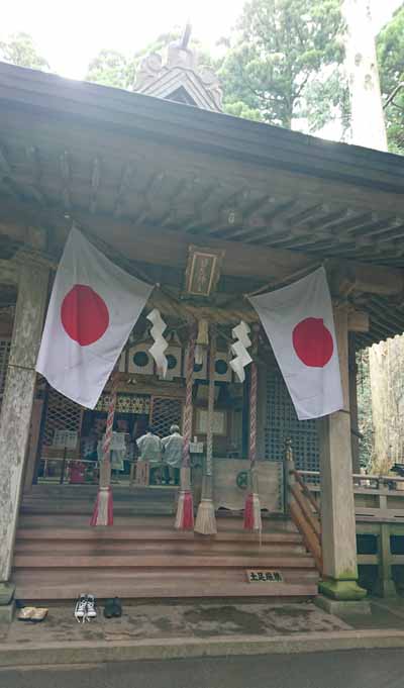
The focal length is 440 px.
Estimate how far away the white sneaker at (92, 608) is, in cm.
445.3
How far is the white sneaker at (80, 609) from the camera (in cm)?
438.5
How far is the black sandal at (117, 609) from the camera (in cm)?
452.7
